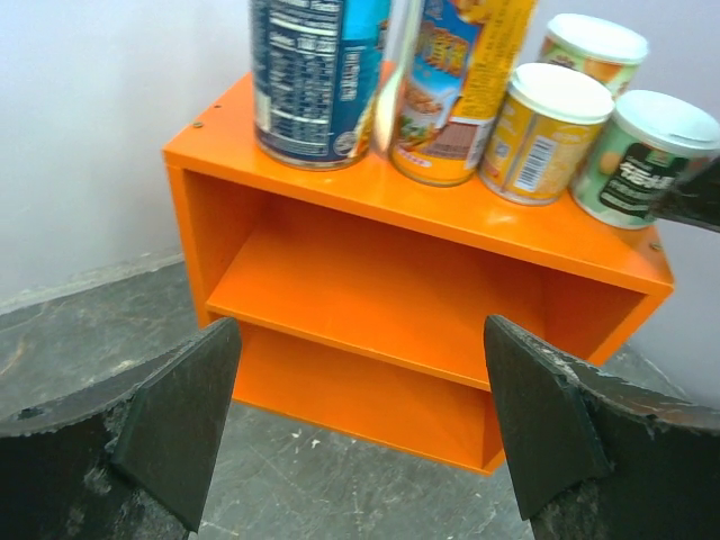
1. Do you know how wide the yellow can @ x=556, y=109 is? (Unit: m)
0.060 m
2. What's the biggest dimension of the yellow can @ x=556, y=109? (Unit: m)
0.091 m
